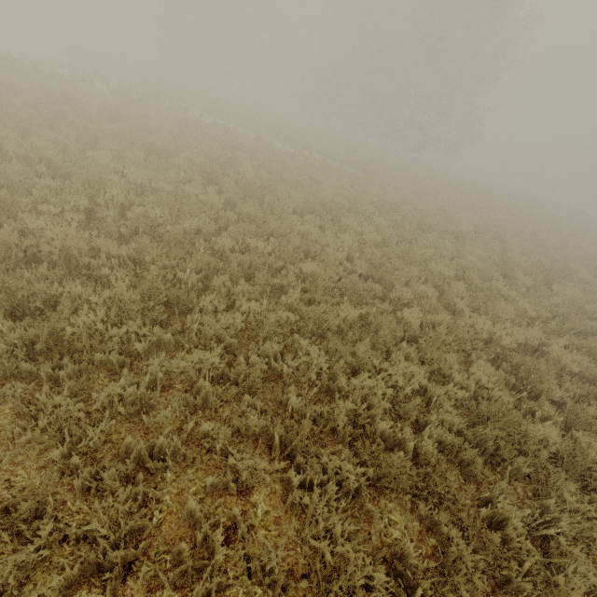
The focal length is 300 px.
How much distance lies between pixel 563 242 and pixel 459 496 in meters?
21.3

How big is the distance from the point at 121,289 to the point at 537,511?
5.87m

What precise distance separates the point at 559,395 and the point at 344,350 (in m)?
4.10

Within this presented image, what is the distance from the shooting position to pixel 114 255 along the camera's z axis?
5.26 m

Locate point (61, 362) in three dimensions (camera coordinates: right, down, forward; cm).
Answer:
(-282, 76, 354)

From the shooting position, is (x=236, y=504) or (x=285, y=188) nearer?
(x=236, y=504)

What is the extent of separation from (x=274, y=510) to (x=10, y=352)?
3.46 metres

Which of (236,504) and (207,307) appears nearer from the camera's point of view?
(236,504)

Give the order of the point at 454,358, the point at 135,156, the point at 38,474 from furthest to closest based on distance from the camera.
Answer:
the point at 135,156 → the point at 454,358 → the point at 38,474

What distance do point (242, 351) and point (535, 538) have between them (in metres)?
4.31

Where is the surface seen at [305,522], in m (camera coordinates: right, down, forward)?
(0.07, 2.27, 3.02)

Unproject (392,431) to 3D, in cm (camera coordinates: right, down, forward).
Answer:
(122, 173, 388)

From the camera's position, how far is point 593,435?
472cm

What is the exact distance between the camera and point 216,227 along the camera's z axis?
6957mm

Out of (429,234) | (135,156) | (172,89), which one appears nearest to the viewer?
(135,156)

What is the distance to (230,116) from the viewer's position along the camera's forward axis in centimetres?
2369

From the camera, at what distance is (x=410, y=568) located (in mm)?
2805

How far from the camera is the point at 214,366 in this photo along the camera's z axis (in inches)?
146

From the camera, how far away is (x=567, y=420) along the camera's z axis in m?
5.07

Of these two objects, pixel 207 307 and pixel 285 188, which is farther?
pixel 285 188

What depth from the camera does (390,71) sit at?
2953 cm
